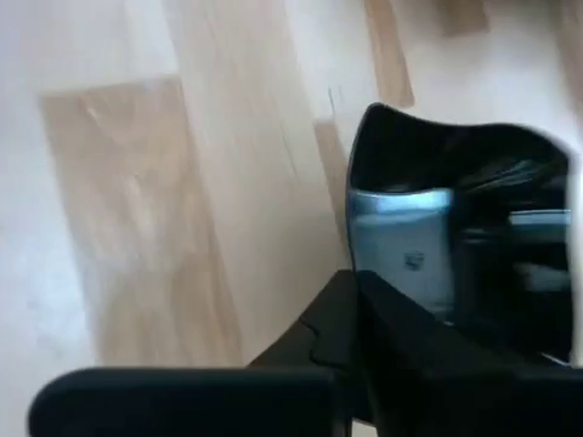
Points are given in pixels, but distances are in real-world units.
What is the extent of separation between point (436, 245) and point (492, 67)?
0.299 feet

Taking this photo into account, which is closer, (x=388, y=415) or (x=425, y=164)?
(x=388, y=415)

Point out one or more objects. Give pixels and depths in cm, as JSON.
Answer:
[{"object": "small glossy black square dish", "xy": [463, 231], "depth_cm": 12.6}]

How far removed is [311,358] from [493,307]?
0.090 metres

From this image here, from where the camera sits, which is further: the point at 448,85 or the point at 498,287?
the point at 448,85

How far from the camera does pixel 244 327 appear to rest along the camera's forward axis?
140mm

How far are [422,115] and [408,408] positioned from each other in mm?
123

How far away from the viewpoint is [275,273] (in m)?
0.143

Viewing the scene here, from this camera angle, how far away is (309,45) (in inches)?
5.94

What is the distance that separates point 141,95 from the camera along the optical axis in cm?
14.1

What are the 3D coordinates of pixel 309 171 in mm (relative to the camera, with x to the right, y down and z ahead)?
(7, -17, 147)

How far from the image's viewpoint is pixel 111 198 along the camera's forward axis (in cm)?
13.7

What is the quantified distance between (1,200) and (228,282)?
7.7cm

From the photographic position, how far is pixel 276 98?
0.148 m

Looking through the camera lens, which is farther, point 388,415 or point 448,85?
point 448,85

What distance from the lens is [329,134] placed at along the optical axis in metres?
0.149

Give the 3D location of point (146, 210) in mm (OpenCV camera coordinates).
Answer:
(-49, -3, 138)

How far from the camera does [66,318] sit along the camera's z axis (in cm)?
13.2
